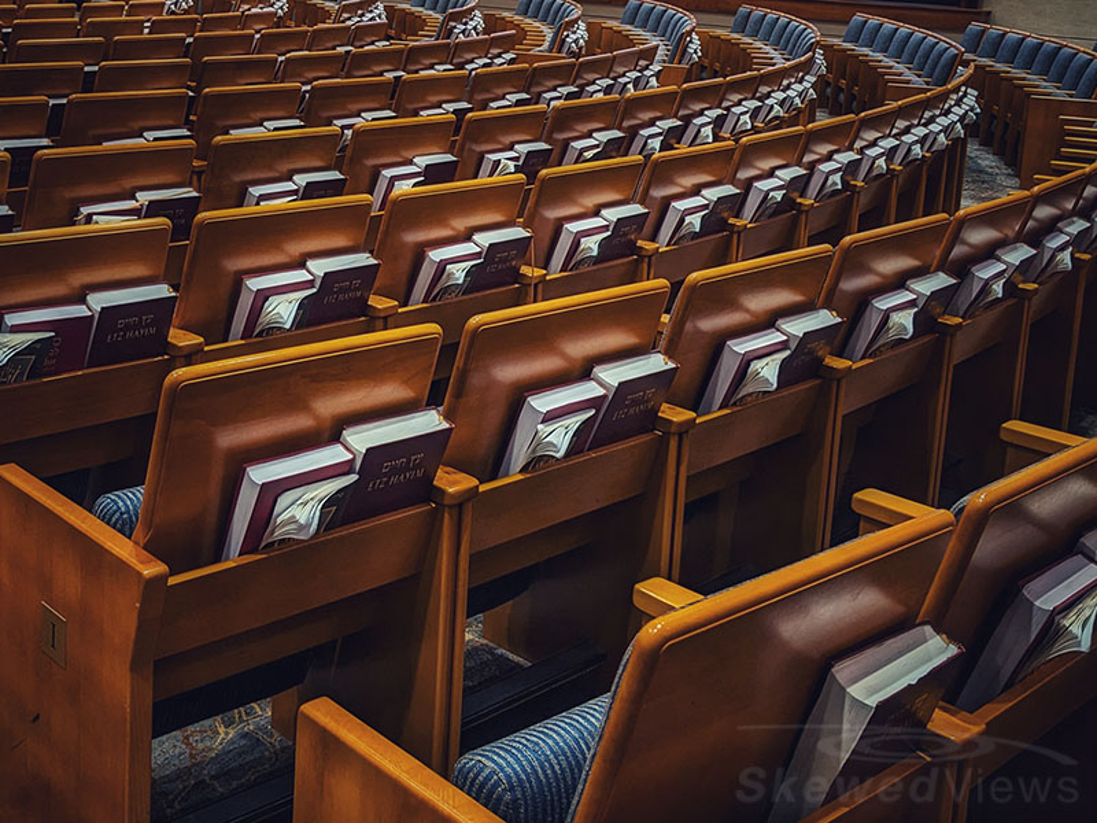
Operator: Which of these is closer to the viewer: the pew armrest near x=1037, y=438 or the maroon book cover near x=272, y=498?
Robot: Closer: the maroon book cover
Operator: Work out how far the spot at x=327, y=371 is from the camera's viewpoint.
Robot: Somewhere near 288 cm.
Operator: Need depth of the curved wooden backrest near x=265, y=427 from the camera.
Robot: 284 cm.
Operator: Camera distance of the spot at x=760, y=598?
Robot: 233 cm.
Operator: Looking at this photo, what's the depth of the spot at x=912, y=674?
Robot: The depth is 245 cm.
